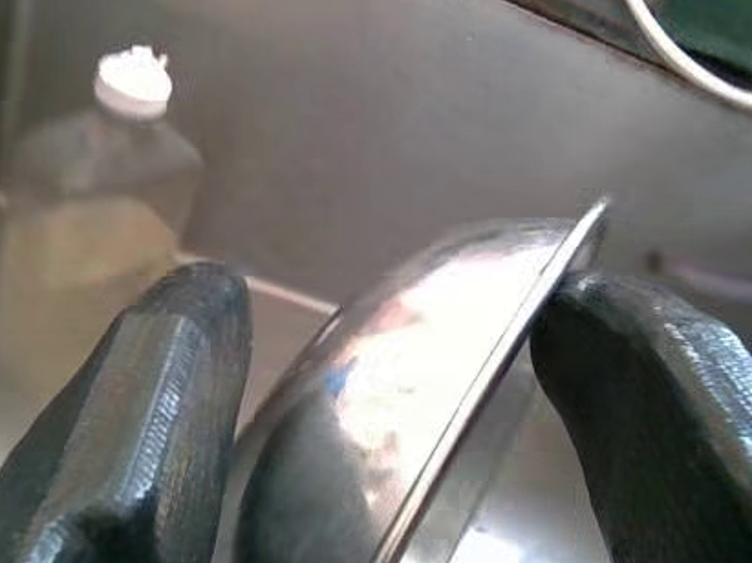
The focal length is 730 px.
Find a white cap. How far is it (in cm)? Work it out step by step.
Position in the image: (132, 83)
Opposite edges: (94, 82), (171, 82)
Apparent size = 171 − 94 = 77 px
Real size ≈ 2.9 cm
Distance = focal length × real size ÷ apparent size = 730 × 2.9 ÷ 77 = 27.5 cm
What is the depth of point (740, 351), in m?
0.069
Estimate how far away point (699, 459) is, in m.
0.063
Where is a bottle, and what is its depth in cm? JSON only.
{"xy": [99, 183], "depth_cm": 29.8}
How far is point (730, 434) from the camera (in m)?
0.061
